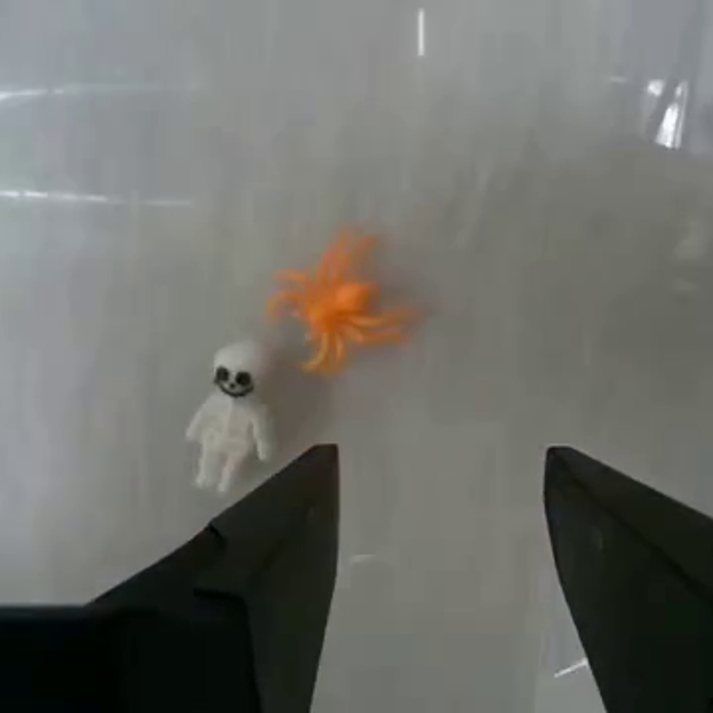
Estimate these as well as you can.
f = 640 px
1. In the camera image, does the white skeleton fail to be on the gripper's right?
yes
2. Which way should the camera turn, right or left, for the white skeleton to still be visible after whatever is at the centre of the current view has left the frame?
left
